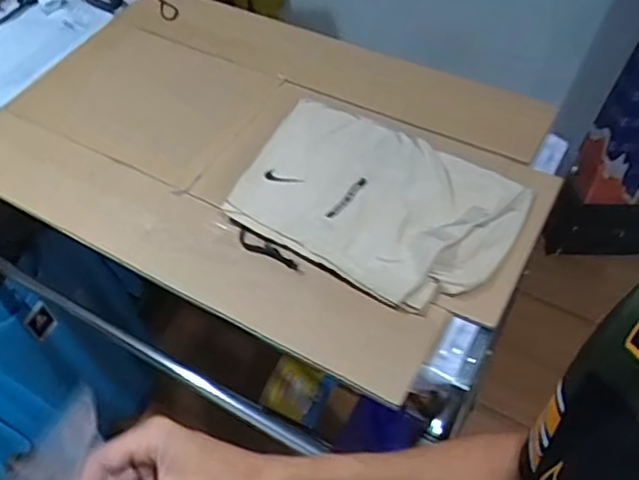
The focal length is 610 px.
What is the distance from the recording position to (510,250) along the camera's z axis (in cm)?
72.5

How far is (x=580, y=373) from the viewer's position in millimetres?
338

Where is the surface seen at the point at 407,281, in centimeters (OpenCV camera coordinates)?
(10.1, 4.7, 70.1)

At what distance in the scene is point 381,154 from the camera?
2.597 ft

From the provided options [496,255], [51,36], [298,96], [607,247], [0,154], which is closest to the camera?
[496,255]

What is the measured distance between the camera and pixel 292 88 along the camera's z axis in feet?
3.087

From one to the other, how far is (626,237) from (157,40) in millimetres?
1491

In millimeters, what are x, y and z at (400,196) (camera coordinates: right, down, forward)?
(101, -54, 765)

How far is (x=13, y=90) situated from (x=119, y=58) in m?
0.174

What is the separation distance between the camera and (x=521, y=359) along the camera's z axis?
169.3 centimetres

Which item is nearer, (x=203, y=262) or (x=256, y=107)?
(x=203, y=262)

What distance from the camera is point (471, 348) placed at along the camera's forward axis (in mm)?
678

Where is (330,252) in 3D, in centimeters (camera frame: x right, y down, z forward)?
(1.3, 1.4, 71.9)

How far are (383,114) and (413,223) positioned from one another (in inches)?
8.12

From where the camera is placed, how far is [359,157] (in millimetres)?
783

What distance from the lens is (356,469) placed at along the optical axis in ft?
1.532

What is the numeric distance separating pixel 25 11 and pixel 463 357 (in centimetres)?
94.4

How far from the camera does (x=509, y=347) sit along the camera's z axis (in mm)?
1685

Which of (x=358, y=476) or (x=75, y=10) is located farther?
(x=75, y=10)

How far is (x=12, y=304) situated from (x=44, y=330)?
104 mm

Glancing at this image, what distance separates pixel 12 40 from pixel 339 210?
2.284ft

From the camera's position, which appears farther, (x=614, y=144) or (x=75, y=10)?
(x=614, y=144)

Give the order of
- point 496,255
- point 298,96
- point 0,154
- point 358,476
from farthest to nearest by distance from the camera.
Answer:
point 298,96 → point 0,154 → point 496,255 → point 358,476
